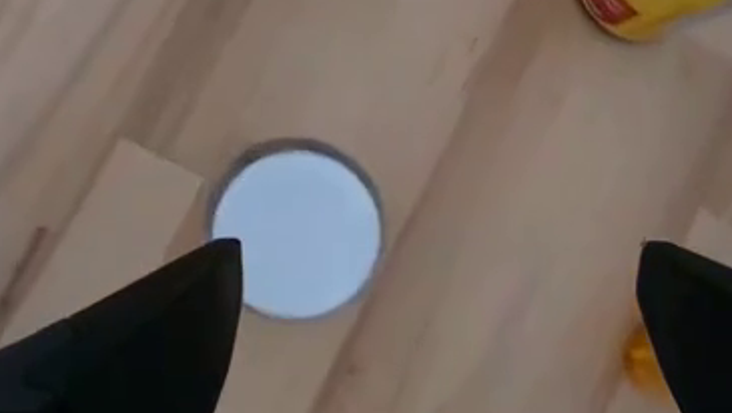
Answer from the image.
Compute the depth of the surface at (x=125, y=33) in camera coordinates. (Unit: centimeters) Maybe 30 centimeters.
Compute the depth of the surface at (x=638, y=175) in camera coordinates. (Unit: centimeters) Maybe 33 centimeters.
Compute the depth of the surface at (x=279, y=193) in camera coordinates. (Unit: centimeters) Maybe 19 centimeters.
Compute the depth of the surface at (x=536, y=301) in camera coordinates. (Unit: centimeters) Maybe 33 centimeters.
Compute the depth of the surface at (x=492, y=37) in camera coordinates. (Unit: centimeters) Maybe 32 centimeters.
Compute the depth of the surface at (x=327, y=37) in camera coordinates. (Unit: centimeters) Maybe 31 centimeters.
